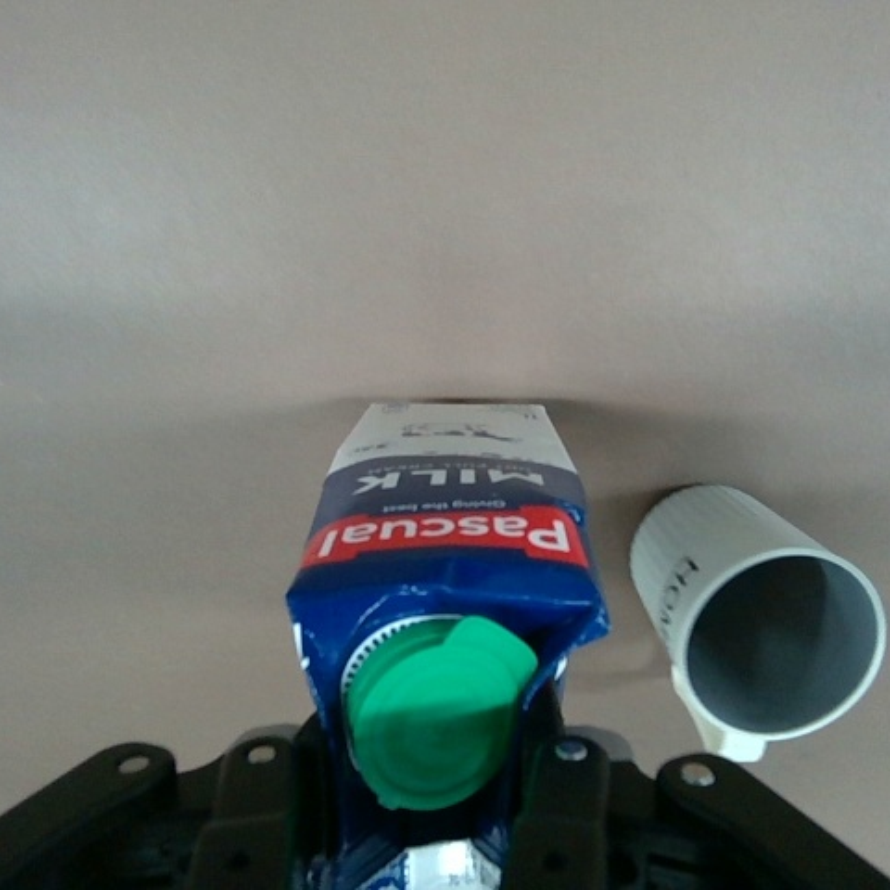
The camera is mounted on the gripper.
Question: Compared to 40 millimeters, is the green cap at 432,694 wider? (yes/no)
Answer: no

